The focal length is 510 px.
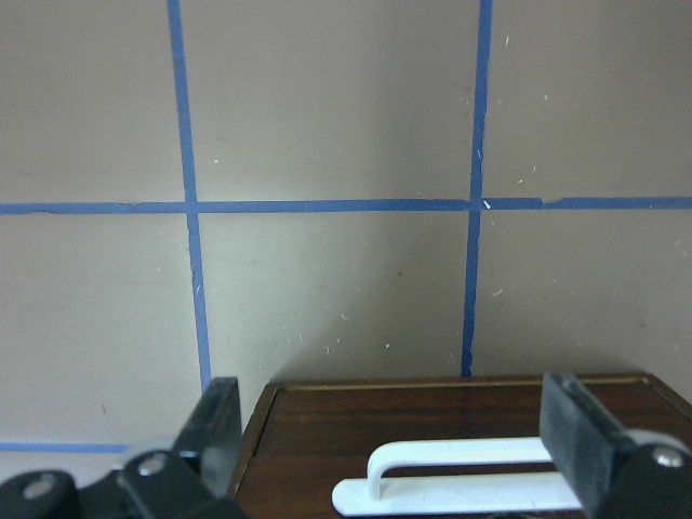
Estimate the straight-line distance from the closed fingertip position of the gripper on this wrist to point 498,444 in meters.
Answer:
0.17

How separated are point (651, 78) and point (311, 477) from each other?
1.271 feet

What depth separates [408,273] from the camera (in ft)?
1.42

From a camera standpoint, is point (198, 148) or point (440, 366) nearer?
point (198, 148)

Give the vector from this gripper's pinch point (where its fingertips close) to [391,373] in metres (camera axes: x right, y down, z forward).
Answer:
(0.022, 0.065, 0.296)

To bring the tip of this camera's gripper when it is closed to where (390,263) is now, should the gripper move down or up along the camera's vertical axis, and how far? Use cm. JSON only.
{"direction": "up", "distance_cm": 3.4}

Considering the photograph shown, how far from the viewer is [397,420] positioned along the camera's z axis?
15.46 inches

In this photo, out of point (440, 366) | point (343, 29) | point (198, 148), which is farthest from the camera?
point (440, 366)

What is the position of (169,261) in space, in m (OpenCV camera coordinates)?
(-0.161, 0.003, 0.440)

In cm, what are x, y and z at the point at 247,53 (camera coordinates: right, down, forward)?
(-8.5, -16.1, 39.8)

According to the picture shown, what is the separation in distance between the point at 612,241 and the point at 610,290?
4.2 centimetres

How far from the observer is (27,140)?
1.382ft

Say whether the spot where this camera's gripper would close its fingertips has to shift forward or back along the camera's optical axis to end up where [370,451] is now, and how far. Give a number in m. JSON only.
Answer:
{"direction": "forward", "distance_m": 0.195}

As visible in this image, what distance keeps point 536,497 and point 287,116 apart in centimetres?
32.2

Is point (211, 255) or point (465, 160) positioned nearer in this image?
point (465, 160)

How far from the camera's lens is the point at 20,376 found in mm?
473

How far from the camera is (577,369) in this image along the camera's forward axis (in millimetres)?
448

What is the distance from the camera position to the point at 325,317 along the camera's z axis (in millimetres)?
445

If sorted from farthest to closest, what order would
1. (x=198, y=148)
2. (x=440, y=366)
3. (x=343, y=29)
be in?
(x=440, y=366) > (x=198, y=148) > (x=343, y=29)

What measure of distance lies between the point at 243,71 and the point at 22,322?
305 millimetres

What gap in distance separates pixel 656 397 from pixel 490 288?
0.16m

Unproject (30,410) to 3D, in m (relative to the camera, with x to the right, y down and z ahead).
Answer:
(-0.309, 0.145, 0.480)

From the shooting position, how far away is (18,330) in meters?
0.46

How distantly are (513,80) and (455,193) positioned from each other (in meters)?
0.10

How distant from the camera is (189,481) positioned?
0.09 m

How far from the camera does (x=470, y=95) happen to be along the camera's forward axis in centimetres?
39.8

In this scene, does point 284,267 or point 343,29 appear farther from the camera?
point 284,267
